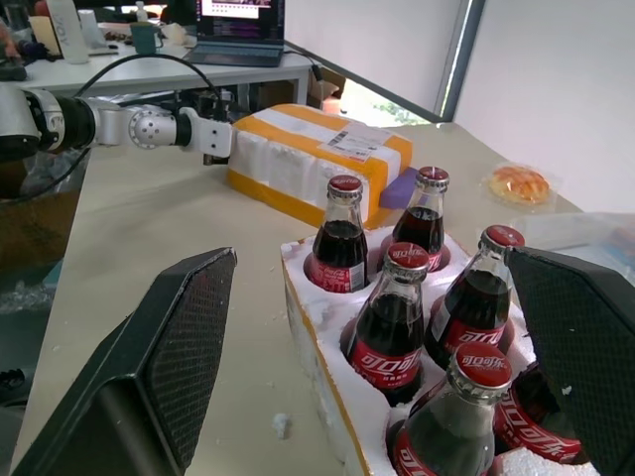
what is distance between the spot at (407, 218) and the taped box seen at (309, 160)
A rough figure will do.
=> Approximately 22 centimeters.
distance from camera to the taped box seen at (309, 160)? A rough figure will do.
=> Approximately 53 centimeters.
What's the distance from my viewpoint to the spot at (323, 321)? A rough figure will do.
=> Approximately 30 centimeters.
distance camera the spot at (292, 345)
A rough figure will do.
=> Approximately 40 centimeters.
Camera-to-spot at (378, 438) range? A rough figure will do.
=> Approximately 23 centimeters.
